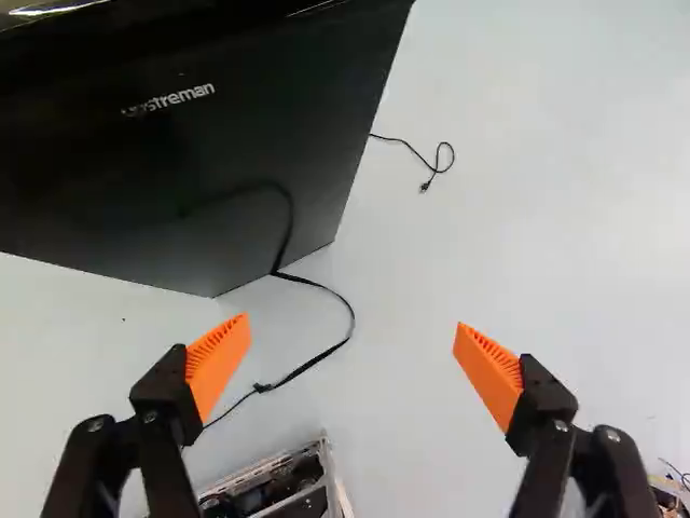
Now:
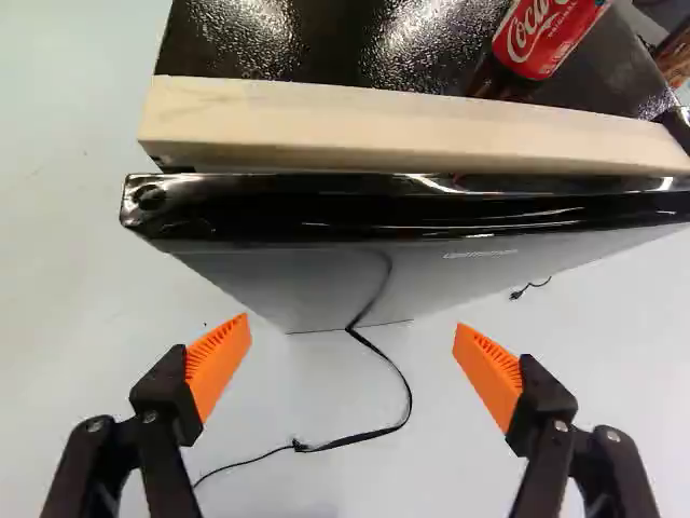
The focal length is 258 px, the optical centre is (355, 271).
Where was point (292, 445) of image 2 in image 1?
[255, 389]
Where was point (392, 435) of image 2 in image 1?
[344, 346]
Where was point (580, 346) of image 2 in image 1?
[493, 213]
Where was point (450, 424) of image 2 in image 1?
[393, 319]
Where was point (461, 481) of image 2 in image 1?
[415, 360]
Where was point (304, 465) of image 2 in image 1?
[272, 400]
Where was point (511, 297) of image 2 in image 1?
[421, 189]
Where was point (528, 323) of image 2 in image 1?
[442, 208]
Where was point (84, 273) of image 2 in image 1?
out of view
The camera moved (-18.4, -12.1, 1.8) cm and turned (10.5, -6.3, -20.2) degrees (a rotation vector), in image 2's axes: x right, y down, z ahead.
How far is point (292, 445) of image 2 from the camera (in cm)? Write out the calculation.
Same point in image 1: (255, 389)
Lens distortion: small
Corrected for the turn = (255, 389) rotated by (-10.5, 6.3, 20.2) degrees = (234, 403)
Shift in x = 234 − 292 = -58 px
Pixels from centre = 234 − 355 = -121 px
Depth = (focal length × move right − pixels from centre × move ahead) ÷ shift = (258 × (-18.4) − (-121) × 1.8) ÷ (-58) = (-4747.2 − (-217.8)) ÷ (-58) = -4529.4 ÷ (-58) = 78.1 cm
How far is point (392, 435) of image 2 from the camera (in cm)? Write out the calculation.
Same point in image 1: (344, 346)
Lens distortion: small
Corrected for the turn = (344, 346) rotated by (-10.5, 6.3, 20.2) degrees = (336, 395)
Shift in x = 336 − 392 = -56 px
Pixels from centre = 336 − 355 = -19 px
Depth = (focal length × move right − pixels from centre × move ahead) ÷ shift = (258 × (-18.4) − (-19) × 1.8) ÷ (-56) = (-4747.2 − (-34.2)) ÷ (-56) = -4713 ÷ (-56) = 84.2 cm
